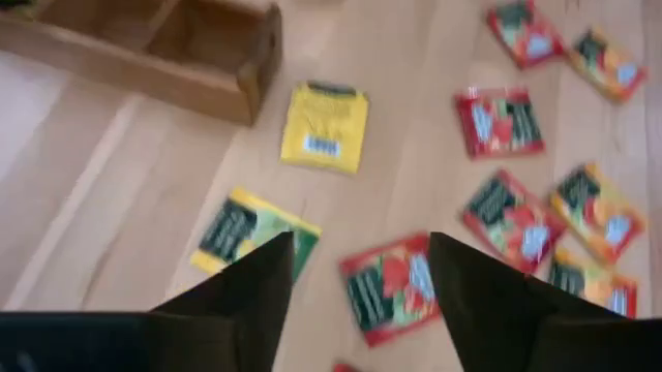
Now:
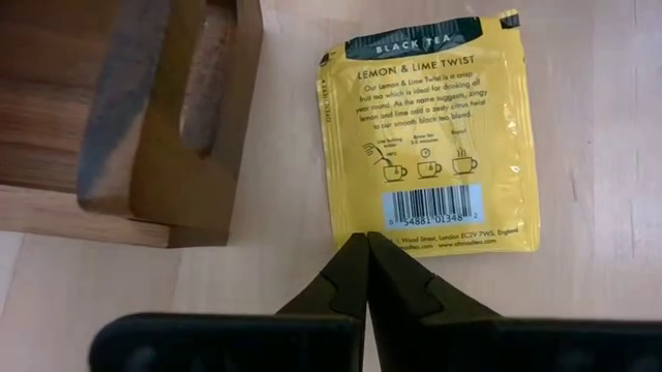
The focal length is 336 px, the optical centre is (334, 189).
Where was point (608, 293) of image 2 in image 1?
[404, 179]
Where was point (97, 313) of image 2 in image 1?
[209, 143]
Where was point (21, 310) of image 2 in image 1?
[184, 136]
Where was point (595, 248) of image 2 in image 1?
[403, 162]
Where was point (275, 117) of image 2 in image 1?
[287, 91]
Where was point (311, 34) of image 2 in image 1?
[306, 67]
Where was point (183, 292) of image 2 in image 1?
[241, 141]
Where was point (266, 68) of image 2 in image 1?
[287, 75]
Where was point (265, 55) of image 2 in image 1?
[287, 71]
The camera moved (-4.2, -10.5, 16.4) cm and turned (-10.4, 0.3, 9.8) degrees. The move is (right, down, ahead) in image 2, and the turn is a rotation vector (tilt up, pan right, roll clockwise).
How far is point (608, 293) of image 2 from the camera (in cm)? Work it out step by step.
In image 1: (404, 179)
Lens distortion: small
With the camera's turn undone = (404, 179) rotated by (10.4, -0.3, -9.8) degrees = (396, 105)
Shift in x = 396 - 608 = -212 px
Pixels from centre = 396 - 334 = 62 px
Depth = (focal length * move right - pixels from centre * move ahead) / shift = (336 * (-4.2) - 62 * 16.4) / (-212) = (-1411.2 - 1016.8) / (-212) = -2428 / (-212) = 11.5 cm
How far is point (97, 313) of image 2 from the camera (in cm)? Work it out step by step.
In image 1: (209, 143)
Lens distortion: small
With the camera's turn undone = (209, 143) rotated by (10.4, -0.3, -9.8) degrees = (191, 102)
Shift in y = 102 - 313 = -211 px
Pixels from centre = 102 - 189 = -87 px
Depth = (focal length * move down - pixels from centre * move ahead) / shift = (336 * (-10.5) - (-87) * 16.4) / (-211) = (-3528 - (-1426.8)) / (-211) = -2101.2 / (-211) = 10.0 cm
